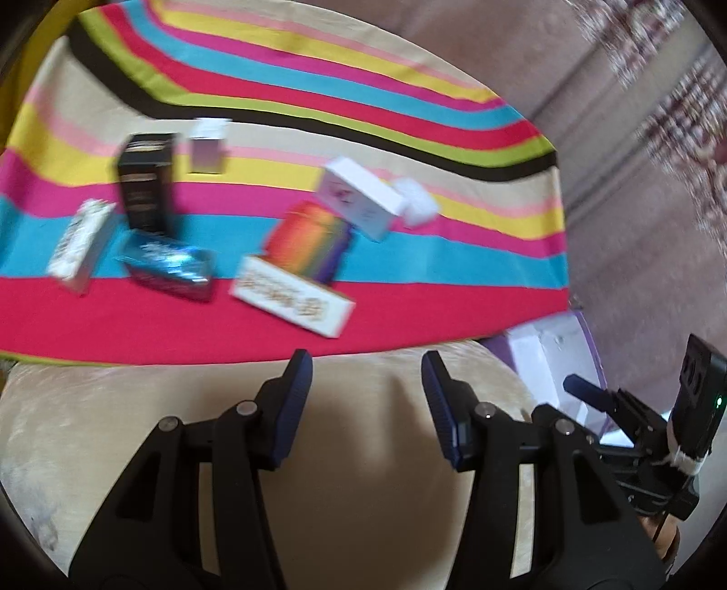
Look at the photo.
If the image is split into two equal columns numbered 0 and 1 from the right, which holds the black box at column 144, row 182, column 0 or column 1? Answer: column 1
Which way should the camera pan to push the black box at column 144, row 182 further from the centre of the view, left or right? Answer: right
